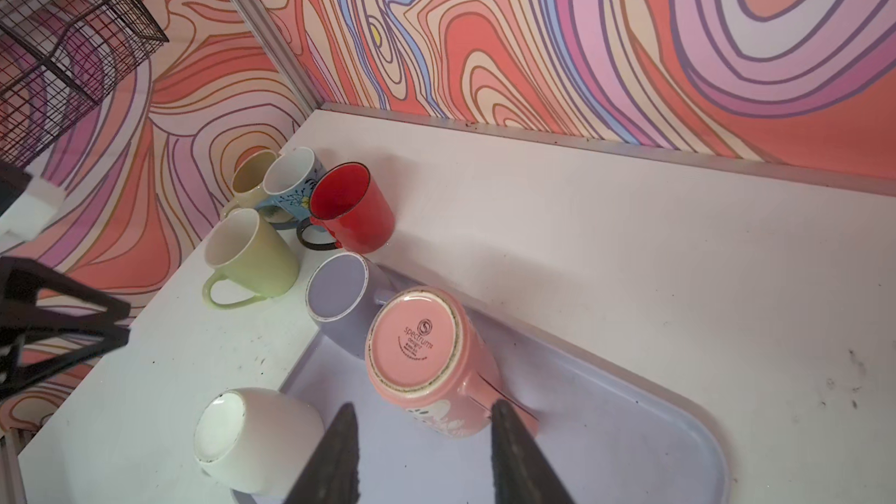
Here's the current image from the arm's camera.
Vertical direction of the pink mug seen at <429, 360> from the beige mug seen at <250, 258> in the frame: down
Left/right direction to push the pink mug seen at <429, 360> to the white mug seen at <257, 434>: left.
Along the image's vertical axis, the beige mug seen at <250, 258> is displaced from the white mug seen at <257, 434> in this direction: up.
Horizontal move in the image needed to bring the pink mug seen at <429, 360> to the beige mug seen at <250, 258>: left.
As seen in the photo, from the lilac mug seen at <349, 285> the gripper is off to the right.
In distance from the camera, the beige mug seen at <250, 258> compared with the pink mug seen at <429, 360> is farther.
